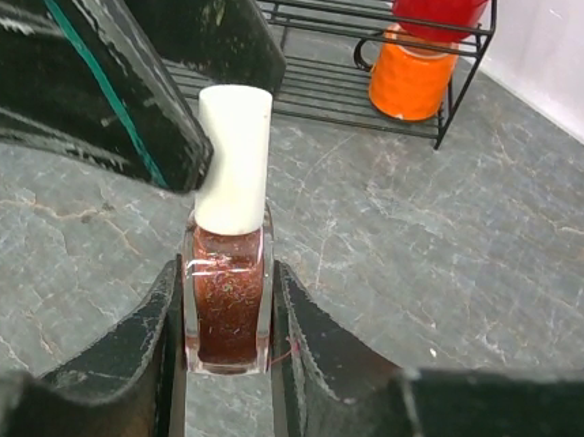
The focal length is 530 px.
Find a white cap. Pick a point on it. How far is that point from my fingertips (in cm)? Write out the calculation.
Where the fingertips would meet: at (231, 274), depth ≈ 14.9 cm
White cap: at (233, 110), depth ≈ 10.7 cm
Forward = object depth - fingertip depth = 10.7 - 14.9 = -4.2 cm
Right of the fingertips ≈ 0.1 cm
Down from the fingertips ≈ -3.9 cm
Distance = sqrt(forward^2 + right^2 + down^2) = sqrt((-4.2)^2 + 0.1^2 + (-3.9)^2) = 5.7 cm
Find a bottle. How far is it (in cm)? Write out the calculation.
Pixel: (228, 240)
Edges: (228, 86), (228, 373)
Size in the image = 373 - 86 = 287 px
Real size ≈ 6.5 cm
Depth = focal length * real size / size in the image = 530 * 6.5 / 287 = 12.0 cm
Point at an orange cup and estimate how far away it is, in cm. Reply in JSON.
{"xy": [411, 75], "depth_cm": 58.8}
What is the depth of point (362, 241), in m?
0.56
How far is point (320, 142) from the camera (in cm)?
63.2
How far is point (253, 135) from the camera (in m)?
0.11
